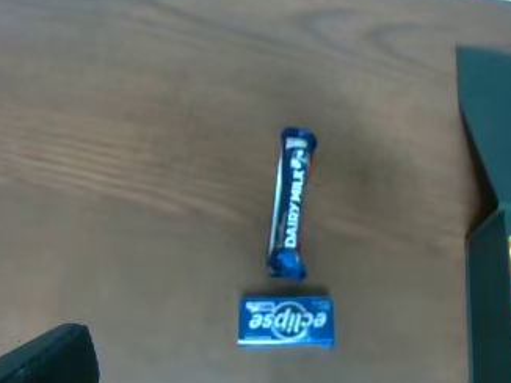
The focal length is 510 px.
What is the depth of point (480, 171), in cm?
52.1
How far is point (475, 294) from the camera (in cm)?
44.6
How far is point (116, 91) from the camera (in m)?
0.513
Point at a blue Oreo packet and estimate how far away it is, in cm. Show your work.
Pixel: (281, 320)
Edges: (239, 322), (333, 322)
Size in pixels = 333 - 239 = 94 px
Real size ≈ 7.5 cm
Depth = focal length × real size / size in pixels = 510 × 7.5 / 94 = 40.7 cm
